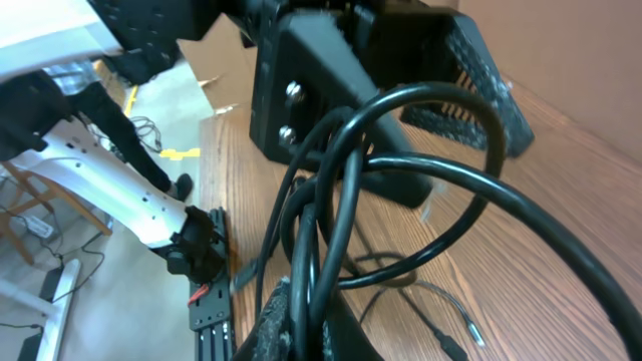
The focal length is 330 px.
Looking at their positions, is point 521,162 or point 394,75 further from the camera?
point 521,162

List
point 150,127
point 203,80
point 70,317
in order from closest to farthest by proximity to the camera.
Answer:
point 203,80 < point 70,317 < point 150,127

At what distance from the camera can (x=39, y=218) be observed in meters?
2.05

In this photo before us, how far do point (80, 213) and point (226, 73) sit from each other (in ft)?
5.55

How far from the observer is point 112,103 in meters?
1.67

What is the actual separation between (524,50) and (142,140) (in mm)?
2922

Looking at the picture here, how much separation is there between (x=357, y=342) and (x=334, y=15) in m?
0.13

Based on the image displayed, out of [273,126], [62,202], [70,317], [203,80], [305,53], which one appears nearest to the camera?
[305,53]

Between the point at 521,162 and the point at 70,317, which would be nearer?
the point at 521,162

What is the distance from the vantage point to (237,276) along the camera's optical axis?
0.58 meters

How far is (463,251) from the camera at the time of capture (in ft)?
1.73

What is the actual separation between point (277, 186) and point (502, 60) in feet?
2.12

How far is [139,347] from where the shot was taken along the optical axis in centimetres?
145.0

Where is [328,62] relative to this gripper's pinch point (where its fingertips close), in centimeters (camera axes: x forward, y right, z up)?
(1.9, 0.4, 7.5)

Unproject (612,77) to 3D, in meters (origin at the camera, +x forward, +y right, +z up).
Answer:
(0.564, 0.514, 0.177)

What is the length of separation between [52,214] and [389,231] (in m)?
2.44

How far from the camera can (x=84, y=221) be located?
213.5 cm

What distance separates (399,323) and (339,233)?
17.98 inches

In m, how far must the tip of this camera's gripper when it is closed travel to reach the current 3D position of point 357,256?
0.48

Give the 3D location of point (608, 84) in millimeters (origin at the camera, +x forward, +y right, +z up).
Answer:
(575, 518, 168)

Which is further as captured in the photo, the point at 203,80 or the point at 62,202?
the point at 62,202

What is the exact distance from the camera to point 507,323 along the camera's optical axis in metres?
0.44

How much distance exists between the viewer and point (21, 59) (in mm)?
259

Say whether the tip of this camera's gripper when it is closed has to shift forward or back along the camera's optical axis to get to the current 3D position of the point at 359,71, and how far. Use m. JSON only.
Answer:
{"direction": "forward", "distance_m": 0.021}

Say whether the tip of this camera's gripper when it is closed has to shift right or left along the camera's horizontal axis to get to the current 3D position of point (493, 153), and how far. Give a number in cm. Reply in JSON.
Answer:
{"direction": "right", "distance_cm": 5.9}

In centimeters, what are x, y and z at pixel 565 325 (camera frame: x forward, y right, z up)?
(42.8, 32.8, -19.5)

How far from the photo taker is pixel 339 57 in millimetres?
116
